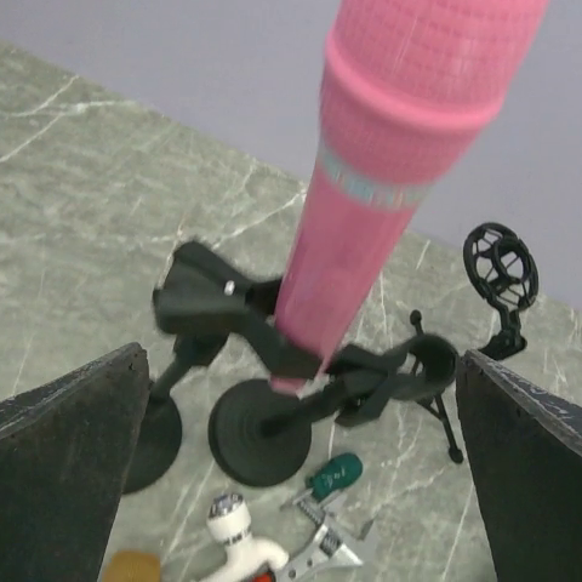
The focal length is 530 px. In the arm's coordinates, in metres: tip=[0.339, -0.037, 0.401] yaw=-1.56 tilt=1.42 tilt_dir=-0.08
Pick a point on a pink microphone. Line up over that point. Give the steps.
Pink microphone: pixel (422, 55)
Going straight down, the gripper lands at: (93, 505)
Offset right in the image ≈ -0.013 m (measured parallel to the ground, though from here the point appears right of the landing spot)
Offset up in the image ≈ 0.036 m
Image right, in the arm's axes = (cos(yaw), sin(yaw)) = (cos(-1.56), sin(-1.56)) = (0.011, -1.000)
Image up, in the arm's axes = (-sin(yaw), cos(yaw)) = (1.000, 0.011)
Move = offset right * image right + offset up * image up = -0.013 * (0.011, -1.000) + 0.036 * (1.000, 0.011) = (0.036, 0.013) m
Goal = tip + move = (0.339, -0.037) + (0.036, 0.013) = (0.375, -0.024) m
Distance to move = sqrt(0.036^2 + 0.013^2) = 0.038 m
Lined up before moving (within 0.02 m)? 0.038 >= 0.02, so no
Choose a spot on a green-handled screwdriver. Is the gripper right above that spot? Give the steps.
Green-handled screwdriver: pixel (337, 475)
Going straight down, the gripper lands at: (93, 505)
Offset right in the image ≈ 0.223 m
Offset up in the image ≈ 0.042 m
Image right, in the arm's axes = (cos(yaw), sin(yaw)) = (cos(-1.56), sin(-1.56)) = (0.011, -1.000)
Image up, in the arm's axes = (-sin(yaw), cos(yaw)) = (1.000, 0.011)
Move = offset right * image right + offset up * image up = 0.223 * (0.011, -1.000) + 0.042 * (1.000, 0.011) = (0.044, -0.223) m
Goal = tip + move = (0.339, -0.037) + (0.044, -0.223) = (0.383, -0.260) m
Distance to move = sqrt(0.044^2 + (-0.223)^2) = 0.227 m
Lined up (within 0.02 m)? 0.227 >= 0.02, so no
